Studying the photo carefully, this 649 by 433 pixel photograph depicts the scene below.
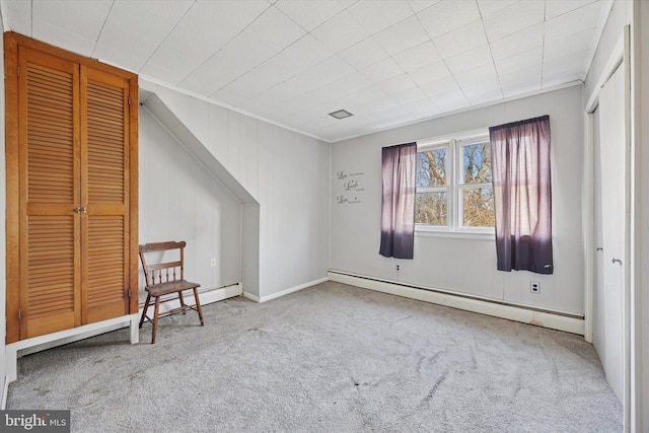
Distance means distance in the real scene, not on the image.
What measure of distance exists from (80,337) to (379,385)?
101 inches

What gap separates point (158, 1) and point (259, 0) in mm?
584

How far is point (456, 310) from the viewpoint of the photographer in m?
3.25

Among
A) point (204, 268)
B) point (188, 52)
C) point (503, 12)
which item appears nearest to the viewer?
point (503, 12)

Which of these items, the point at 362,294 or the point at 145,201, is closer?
the point at 145,201

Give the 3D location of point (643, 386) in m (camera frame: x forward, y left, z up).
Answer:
(1.25, -1.42, -0.76)

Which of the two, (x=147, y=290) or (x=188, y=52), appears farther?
(x=147, y=290)

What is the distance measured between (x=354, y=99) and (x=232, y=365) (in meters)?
2.74

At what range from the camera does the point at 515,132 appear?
2.94m

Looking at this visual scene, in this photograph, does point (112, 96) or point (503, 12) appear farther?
point (112, 96)

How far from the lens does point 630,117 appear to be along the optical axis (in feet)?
4.47

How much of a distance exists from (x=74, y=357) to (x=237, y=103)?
8.98 feet

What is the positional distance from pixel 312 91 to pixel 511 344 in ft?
9.72

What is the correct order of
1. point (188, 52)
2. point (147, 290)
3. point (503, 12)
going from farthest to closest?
point (147, 290) > point (188, 52) > point (503, 12)

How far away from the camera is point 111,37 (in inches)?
77.8

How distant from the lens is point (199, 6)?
1.67 metres

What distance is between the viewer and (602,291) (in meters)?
2.14

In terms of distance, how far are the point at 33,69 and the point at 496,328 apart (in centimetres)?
432

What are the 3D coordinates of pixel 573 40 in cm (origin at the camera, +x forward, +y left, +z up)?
(198, -176, 125)

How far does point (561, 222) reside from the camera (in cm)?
273

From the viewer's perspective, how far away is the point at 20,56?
186 centimetres

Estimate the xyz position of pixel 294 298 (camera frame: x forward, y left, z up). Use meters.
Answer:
(3.71, 0.39, -1.08)

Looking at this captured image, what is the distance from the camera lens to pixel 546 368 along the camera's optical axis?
6.75 ft
